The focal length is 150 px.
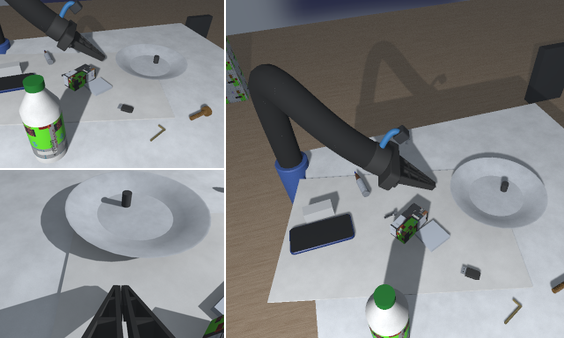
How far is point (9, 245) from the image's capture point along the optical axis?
21.4 centimetres

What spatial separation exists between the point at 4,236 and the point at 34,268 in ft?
0.272

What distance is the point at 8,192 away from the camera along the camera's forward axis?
0.300m

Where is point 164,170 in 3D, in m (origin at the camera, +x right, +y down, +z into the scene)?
(0.131, -0.207, 0.377)

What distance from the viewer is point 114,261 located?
198 millimetres

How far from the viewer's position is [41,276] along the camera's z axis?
0.185 meters

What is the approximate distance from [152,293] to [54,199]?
245 millimetres

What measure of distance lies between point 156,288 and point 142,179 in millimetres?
230

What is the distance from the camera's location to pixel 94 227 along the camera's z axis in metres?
0.223

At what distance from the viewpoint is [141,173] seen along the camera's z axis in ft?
1.004

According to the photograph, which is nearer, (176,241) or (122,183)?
(176,241)

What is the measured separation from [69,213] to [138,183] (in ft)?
0.536

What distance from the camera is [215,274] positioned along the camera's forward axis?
188mm

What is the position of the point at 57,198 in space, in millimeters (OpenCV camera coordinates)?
(-105, -106, 290)

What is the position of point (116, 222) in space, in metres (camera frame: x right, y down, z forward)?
(0.007, -0.050, 0.240)

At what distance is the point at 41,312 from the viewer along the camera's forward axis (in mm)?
158

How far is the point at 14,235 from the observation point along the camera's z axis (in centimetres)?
22.7

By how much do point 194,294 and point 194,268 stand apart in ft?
0.120

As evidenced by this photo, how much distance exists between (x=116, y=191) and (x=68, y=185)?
4.26 inches
